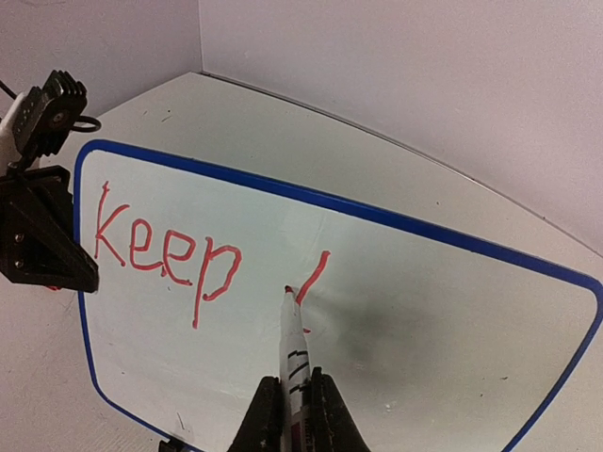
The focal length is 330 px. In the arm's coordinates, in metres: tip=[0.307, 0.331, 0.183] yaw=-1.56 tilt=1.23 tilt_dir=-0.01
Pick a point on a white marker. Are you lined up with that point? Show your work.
White marker: pixel (296, 371)
Spot straight below the gripper: (302, 389)
Offset right in the image ≈ -0.002 m
Offset up in the image ≈ 0.004 m
Image right, in the arm's axes = (cos(yaw), sin(yaw)) = (cos(-1.56), sin(-1.56)) = (0.011, -1.000)
Image up, in the arm's axes = (-sin(yaw), cos(yaw)) = (1.000, 0.011)
Move = offset right * image right + offset up * image up = -0.002 * (0.011, -1.000) + 0.004 * (1.000, 0.011) = (0.004, 0.002) m
Target = tip + move = (0.307, 0.331) + (0.004, 0.002) = (0.311, 0.333) m
Distance to move = sqrt(0.004^2 + 0.002^2) = 0.004 m
Lined up (within 0.02 m)? 0.004 < 0.02, so yes
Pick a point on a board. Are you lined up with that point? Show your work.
Board: pixel (448, 334)
Spot straight below the gripper: (302, 389)
Offset right in the image ≈ 0.069 m
Offset up in the image ≈ 0.026 m
Image right, in the arm's axes = (cos(yaw), sin(yaw)) = (cos(-1.56), sin(-1.56)) = (0.011, -1.000)
Image up, in the arm's axes = (-sin(yaw), cos(yaw)) = (1.000, 0.011)
Move = offset right * image right + offset up * image up = 0.069 * (0.011, -1.000) + 0.026 * (1.000, 0.011) = (0.027, -0.069) m
Target = tip + move = (0.307, 0.331) + (0.027, -0.069) = (0.334, 0.262) m
Distance to move = sqrt(0.027^2 + (-0.069)^2) = 0.074 m
Lined up (within 0.02 m)? 0.074 >= 0.02, so no
